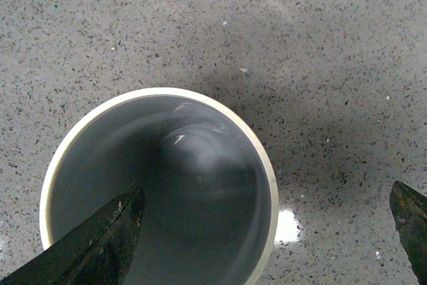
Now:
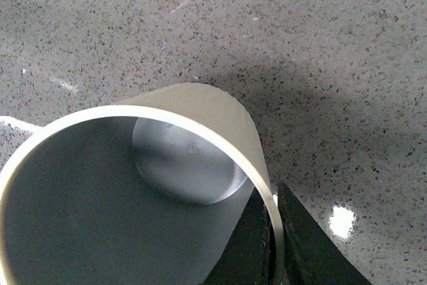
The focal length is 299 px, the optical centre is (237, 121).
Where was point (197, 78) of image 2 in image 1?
out of view
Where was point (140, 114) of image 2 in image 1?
moved
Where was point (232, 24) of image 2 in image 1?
out of view
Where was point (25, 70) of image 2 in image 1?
out of view
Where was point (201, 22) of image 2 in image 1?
out of view
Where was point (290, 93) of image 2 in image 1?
out of view
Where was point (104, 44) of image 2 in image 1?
out of view
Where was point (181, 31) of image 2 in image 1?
out of view
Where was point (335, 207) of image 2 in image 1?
out of view
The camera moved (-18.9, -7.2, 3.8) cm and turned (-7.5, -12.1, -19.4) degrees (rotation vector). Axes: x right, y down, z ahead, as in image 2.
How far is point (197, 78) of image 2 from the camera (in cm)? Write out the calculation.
Match in image 1: out of view, so can't triangulate
Depth ≈ 20.5 cm
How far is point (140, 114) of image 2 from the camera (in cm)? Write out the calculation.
Match in image 1: it moved, so can't triangulate
Depth ≈ 7.1 cm
